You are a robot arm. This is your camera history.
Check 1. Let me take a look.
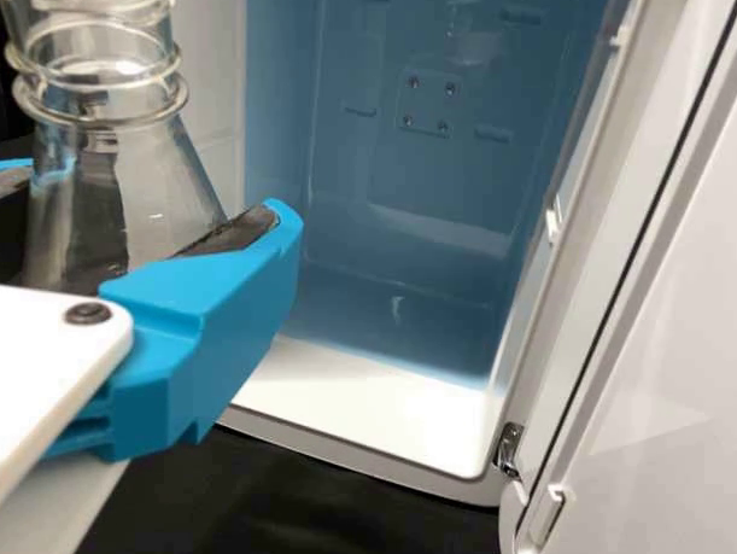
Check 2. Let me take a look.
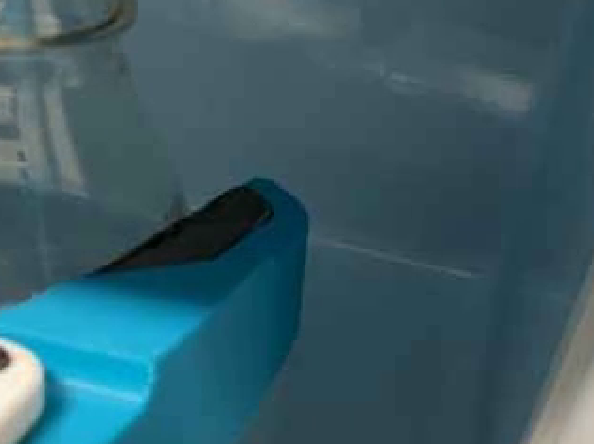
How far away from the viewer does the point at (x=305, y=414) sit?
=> 21.2 cm
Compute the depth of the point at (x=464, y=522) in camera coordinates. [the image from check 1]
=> 32.2 cm
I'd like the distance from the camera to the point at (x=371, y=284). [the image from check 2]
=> 25.4 cm
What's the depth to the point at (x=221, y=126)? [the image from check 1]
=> 32.6 cm
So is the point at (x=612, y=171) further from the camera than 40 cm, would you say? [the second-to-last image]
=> no
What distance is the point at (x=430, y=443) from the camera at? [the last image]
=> 20.5 cm
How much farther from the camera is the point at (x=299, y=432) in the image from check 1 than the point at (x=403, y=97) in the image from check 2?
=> 10.5 cm
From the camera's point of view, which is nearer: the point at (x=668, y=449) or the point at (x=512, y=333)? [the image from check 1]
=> the point at (x=668, y=449)
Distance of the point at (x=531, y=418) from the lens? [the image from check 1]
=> 28.1 cm
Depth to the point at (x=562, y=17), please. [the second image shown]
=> 21.5 cm
